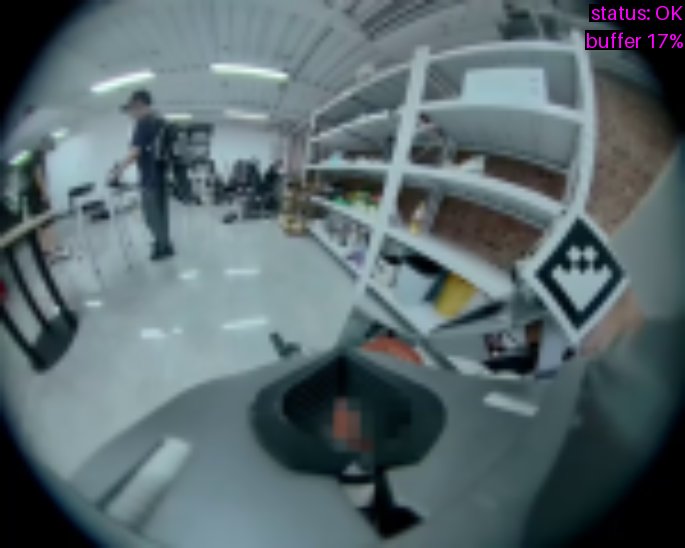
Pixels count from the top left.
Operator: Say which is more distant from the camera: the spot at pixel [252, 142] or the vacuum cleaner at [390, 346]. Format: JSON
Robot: {"estimate": "spot at pixel [252, 142]"}
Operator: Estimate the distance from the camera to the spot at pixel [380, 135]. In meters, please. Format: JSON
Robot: {"estimate_m": 1.41}
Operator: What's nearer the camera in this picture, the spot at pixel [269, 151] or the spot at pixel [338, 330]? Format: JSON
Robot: {"estimate": "spot at pixel [338, 330]"}
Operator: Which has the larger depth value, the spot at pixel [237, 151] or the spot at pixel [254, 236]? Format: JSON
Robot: {"estimate": "spot at pixel [237, 151]"}
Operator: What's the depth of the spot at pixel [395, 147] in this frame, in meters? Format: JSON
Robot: {"estimate_m": 0.88}
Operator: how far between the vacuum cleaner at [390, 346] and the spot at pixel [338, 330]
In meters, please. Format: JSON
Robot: {"estimate_m": 0.61}
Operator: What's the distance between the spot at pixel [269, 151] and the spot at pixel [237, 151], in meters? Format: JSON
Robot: {"estimate_m": 1.12}
